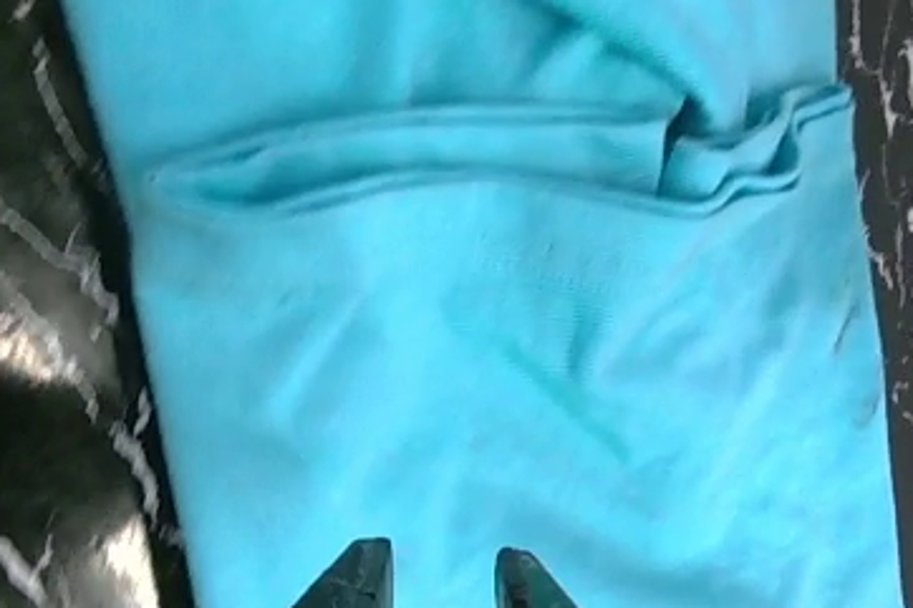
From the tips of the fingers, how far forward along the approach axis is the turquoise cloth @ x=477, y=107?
About 0.098 metres.

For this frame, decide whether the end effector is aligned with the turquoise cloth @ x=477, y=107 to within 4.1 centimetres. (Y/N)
Y.

